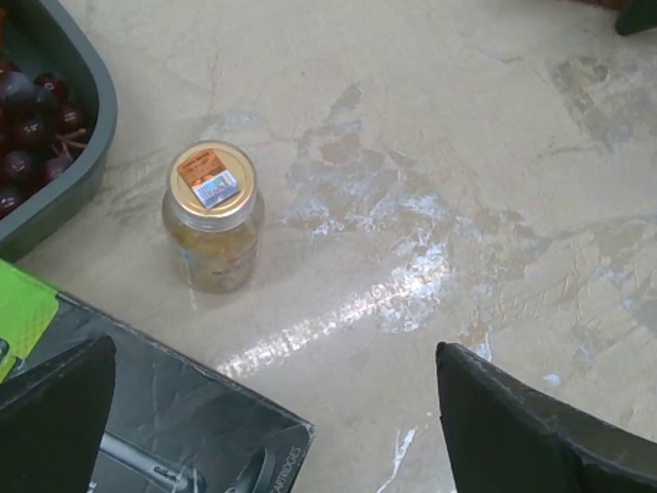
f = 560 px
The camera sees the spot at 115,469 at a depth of 23.4 centimetres.
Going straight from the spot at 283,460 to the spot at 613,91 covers 36.0 centimetres.
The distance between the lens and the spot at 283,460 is 24.7 centimetres.
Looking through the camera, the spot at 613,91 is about 42.6 centimetres away.
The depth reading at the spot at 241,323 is 31.9 centimetres.
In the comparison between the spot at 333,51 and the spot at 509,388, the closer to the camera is the spot at 509,388.
